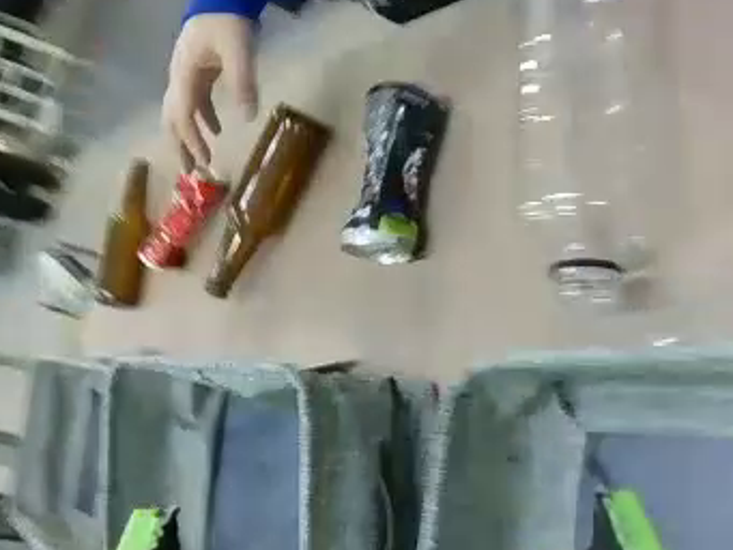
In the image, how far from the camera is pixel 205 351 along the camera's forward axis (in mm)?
776

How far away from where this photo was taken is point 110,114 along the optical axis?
156.63 inches

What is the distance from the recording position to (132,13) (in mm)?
4249

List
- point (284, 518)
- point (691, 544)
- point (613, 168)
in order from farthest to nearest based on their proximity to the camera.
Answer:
point (284, 518) → point (613, 168) → point (691, 544)

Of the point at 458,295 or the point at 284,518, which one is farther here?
the point at 284,518

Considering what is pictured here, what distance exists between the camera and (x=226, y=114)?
87.9cm

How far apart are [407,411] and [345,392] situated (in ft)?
0.218

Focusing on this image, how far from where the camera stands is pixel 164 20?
3.784 metres

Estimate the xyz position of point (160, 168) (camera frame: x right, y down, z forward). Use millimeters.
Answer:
(-270, -140, 984)

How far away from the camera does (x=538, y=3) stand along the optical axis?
1.459 ft

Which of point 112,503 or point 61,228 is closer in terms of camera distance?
point 112,503

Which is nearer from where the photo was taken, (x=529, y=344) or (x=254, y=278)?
(x=529, y=344)

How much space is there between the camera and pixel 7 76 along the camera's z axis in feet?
15.421

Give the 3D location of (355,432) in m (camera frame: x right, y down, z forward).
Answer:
(-0.007, 0.097, 0.468)

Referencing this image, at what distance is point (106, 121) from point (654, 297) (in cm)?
404.1

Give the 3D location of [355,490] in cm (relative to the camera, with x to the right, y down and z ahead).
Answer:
(-0.7, 13.3, 46.3)

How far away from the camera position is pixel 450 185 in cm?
56.3

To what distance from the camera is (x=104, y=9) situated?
478.9cm

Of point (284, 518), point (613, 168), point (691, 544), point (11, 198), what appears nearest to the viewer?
point (691, 544)

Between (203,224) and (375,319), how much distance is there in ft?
1.085

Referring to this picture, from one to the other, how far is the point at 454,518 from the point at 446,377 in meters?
0.141

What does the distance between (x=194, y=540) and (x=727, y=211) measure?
534mm

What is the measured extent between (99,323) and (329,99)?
49.7 centimetres
